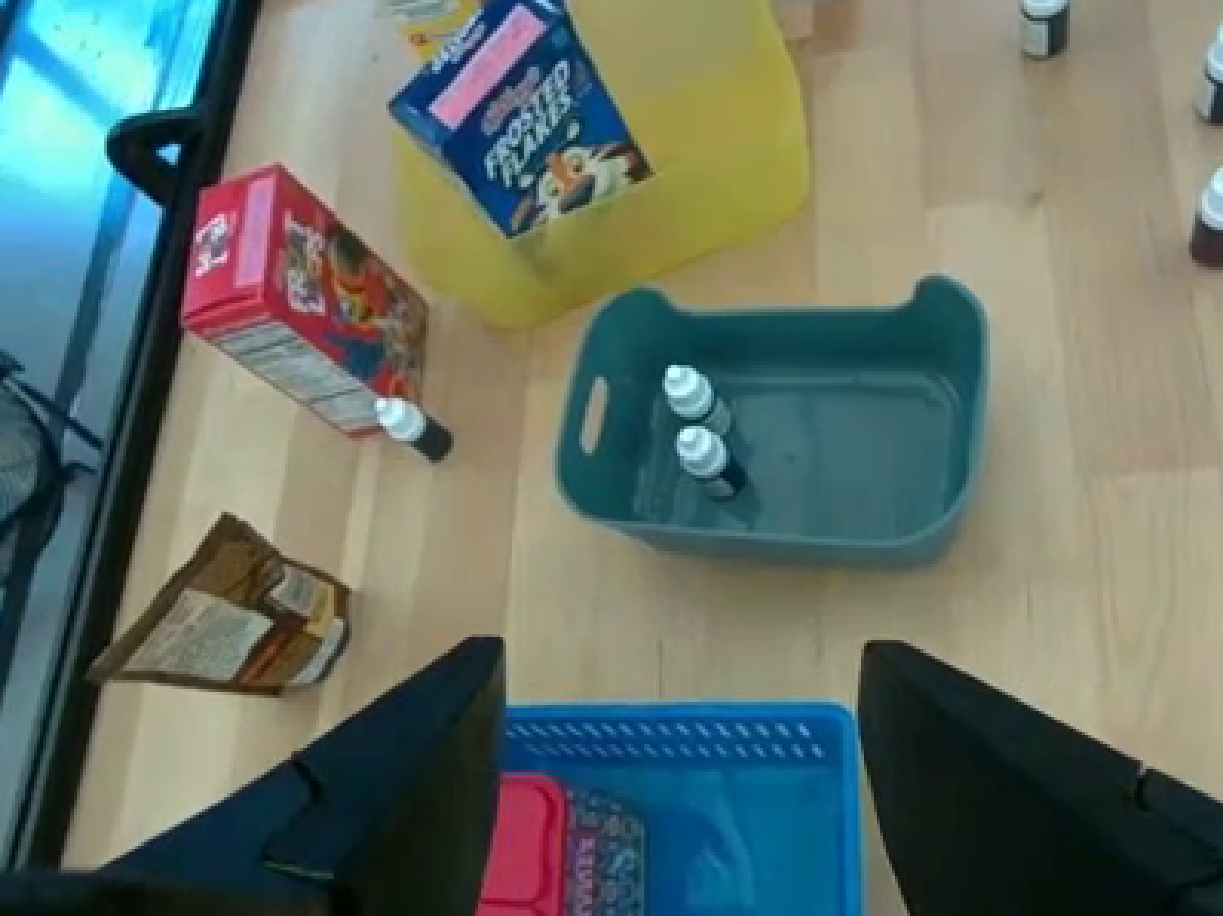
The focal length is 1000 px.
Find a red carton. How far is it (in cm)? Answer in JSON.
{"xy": [304, 304], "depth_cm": 42.7}
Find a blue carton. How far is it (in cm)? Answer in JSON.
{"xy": [507, 111], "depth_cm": 39.6}
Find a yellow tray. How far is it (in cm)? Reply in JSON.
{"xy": [672, 7], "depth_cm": 47.6}
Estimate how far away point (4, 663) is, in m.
1.81
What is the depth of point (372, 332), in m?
0.47
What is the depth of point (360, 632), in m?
0.47
